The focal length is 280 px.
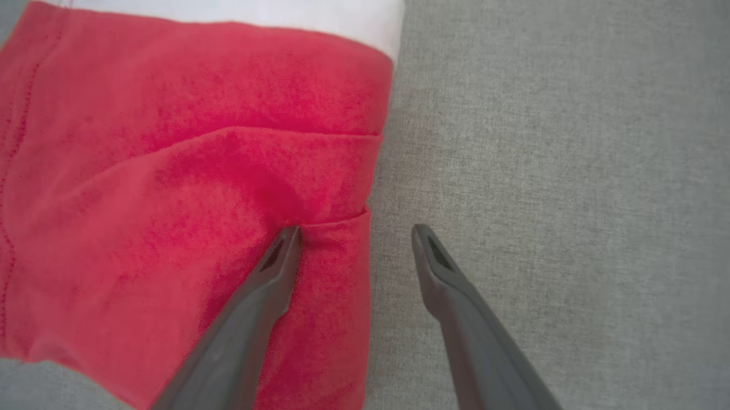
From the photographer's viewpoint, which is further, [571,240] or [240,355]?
[571,240]

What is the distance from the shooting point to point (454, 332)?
71mm

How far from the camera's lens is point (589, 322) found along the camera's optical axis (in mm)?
104

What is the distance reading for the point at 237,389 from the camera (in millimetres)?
61

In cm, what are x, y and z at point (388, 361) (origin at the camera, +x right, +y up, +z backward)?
(0.9, -5.5, -11.2)

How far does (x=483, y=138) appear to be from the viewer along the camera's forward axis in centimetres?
11.4

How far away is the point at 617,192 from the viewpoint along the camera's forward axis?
0.348 feet

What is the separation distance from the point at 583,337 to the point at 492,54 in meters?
0.122

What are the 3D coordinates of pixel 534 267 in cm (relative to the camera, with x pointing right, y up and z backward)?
(6.6, -1.6, -10.8)

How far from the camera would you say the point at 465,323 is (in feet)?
0.227

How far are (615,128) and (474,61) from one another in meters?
0.063

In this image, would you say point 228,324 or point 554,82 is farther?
point 554,82

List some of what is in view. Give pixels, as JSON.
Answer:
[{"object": "red garment", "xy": [171, 199]}]

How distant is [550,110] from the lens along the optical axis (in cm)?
11.2

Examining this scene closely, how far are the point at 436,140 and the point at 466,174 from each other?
1.9 centimetres

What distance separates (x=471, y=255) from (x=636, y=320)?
2.62 inches

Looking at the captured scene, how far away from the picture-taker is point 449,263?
89 mm

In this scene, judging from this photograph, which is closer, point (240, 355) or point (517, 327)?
point (240, 355)
